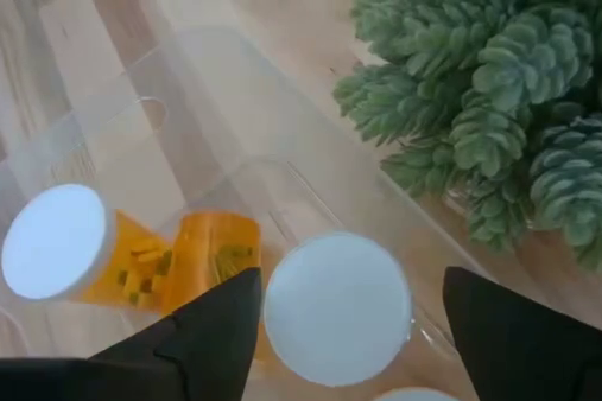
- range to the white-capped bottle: 11.2 centimetres
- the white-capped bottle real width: 4.3 centimetres
